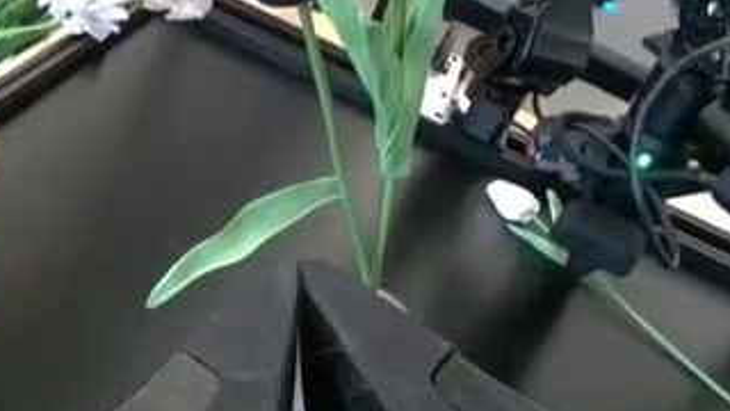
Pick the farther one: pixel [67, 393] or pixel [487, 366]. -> Pixel [487, 366]
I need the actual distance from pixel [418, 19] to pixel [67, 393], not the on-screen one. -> 27 cm
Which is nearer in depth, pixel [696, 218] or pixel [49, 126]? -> Pixel [49, 126]
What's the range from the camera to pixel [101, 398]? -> 40 cm
